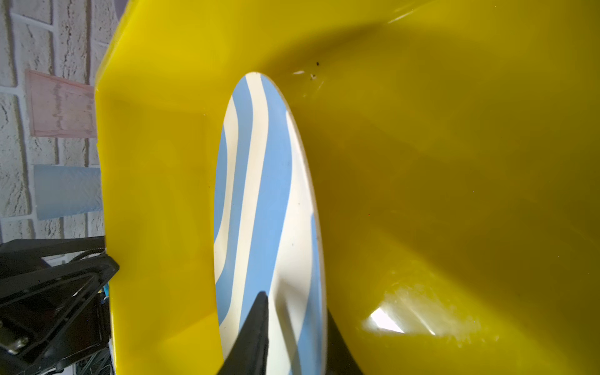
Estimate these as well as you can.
**Question:** In this image, how far are the gripper's fingertips from the blue-white striped plate near (260, 194)?
**Answer:** 52 mm

